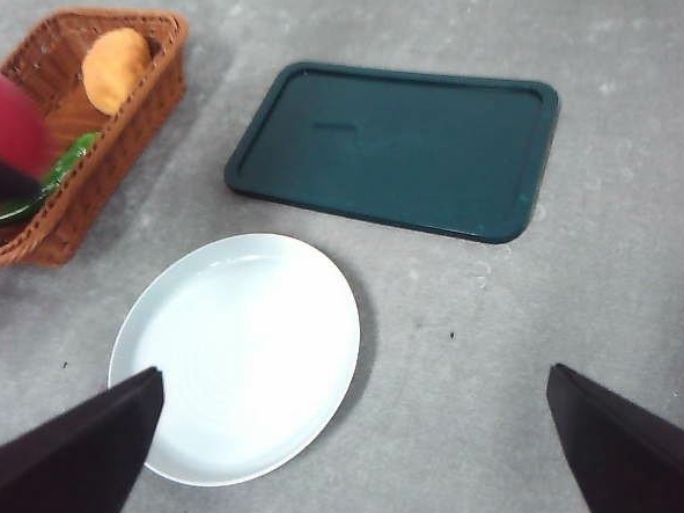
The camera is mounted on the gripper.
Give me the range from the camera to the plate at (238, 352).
38.5 cm
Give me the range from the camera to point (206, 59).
58.1 cm
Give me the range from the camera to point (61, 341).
43.1 cm
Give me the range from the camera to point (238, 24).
60.0 cm
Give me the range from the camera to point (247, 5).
61.7 cm
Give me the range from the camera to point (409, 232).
41.1 cm
